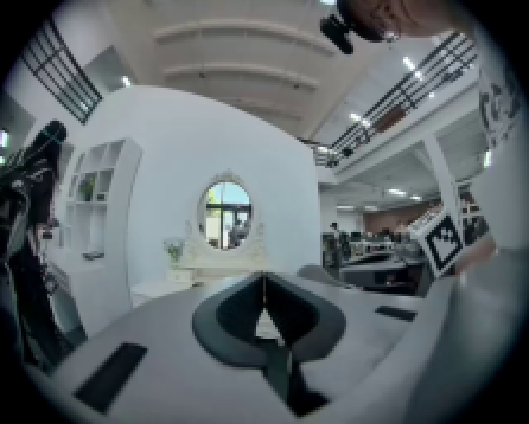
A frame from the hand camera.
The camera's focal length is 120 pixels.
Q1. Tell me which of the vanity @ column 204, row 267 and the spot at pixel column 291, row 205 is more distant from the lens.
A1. spot at pixel column 291, row 205

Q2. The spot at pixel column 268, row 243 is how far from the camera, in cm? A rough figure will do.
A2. 102

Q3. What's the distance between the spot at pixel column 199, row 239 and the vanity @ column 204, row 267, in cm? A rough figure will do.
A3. 23

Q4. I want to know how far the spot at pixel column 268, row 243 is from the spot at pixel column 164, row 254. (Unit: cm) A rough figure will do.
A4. 89

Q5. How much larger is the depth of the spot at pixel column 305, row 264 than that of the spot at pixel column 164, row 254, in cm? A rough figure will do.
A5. 23

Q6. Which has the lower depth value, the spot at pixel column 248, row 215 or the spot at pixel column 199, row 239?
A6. spot at pixel column 199, row 239

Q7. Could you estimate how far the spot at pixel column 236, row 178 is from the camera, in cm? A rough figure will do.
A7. 102

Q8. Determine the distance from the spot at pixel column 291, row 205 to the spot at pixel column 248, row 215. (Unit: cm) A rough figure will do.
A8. 41

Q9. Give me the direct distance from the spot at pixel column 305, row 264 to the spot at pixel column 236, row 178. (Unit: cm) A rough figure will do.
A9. 99

